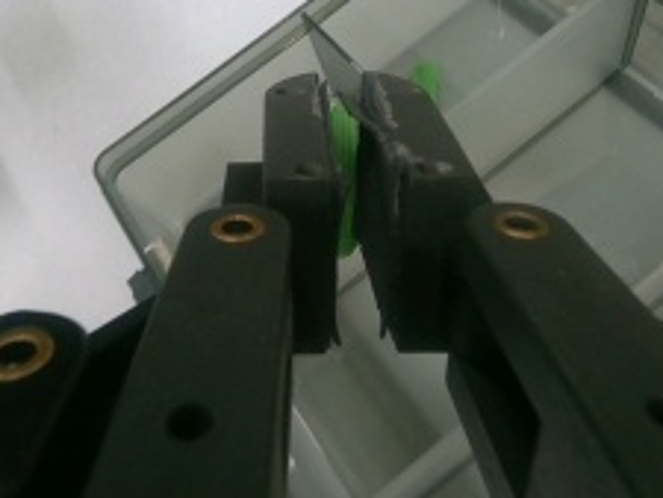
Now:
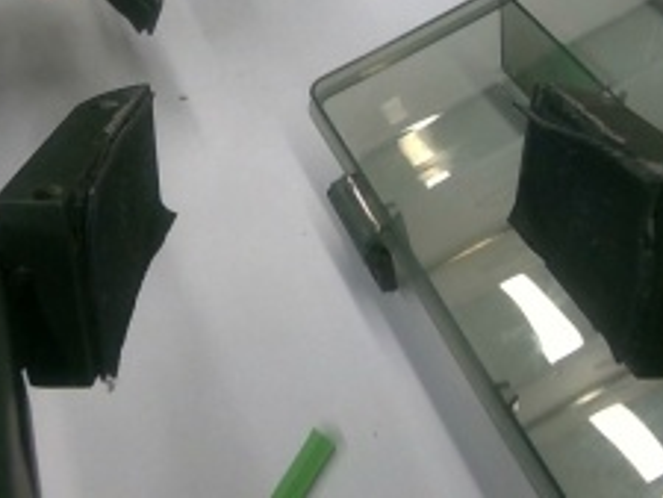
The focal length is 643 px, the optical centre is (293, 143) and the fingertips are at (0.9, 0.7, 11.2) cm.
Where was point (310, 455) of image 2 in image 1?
out of view
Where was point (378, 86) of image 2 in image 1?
[186, 140]
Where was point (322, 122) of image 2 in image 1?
[113, 201]
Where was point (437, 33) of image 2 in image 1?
[237, 75]
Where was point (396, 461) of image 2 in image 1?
out of view
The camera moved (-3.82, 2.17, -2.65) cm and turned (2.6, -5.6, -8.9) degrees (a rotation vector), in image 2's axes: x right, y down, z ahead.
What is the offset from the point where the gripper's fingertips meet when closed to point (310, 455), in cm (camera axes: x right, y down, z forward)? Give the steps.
In image 1: out of view, so can't triangulate
Estimated depth ≈ 16.6 cm
Right of the camera = (x - centre x) · depth / focal length = (310 - 293) · 16.6 / 643 = 0.4 cm
Down from the camera = (y - centre y) · depth / focal length = (455 - 143) · 16.6 / 643 = 8.1 cm
From the fingertips = (right, down, depth) - fingertips = (0.4, 8.1, 16.6) - (0.9, 0.7, 11.2) = (-0.5, 7.4, 5.4) cm
Is that point where the fingertips would close? no
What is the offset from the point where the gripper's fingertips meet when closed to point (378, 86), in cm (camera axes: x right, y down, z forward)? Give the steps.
In image 1: (186, 140)
Lens distortion: small
With the camera's turn undone = (186, 140) rotated by (-2.6, 5.6, 8.9) degrees = (249, 157)
Shift in x = 249 - 378 = -129 px
Pixels from centre = 249 - 293 = -44 px
Depth = (focal length · move right - pixels from centre · move ahead) / shift = (643 · (-3.82) - (-44) · (-2.65)) / (-129) = (-2456.26 - 116.6) / (-129) = -2572.86 / (-129) = 19.9 cm
Right of the camera = (x - centre x) · depth / focal length = (378 - 293) · 19.9 / 643 = 2.6 cm
Down from the camera = (y - centre y) · depth / focal length = (86 - 143) · 19.9 / 643 = -1.8 cm
From the fingertips = (right, down, depth) - fingertips = (2.6, -1.8, 19.9) - (0.9, 0.7, 11.2) = (1.7, -2.5, 8.7) cm
Is that point where the fingertips would close? no
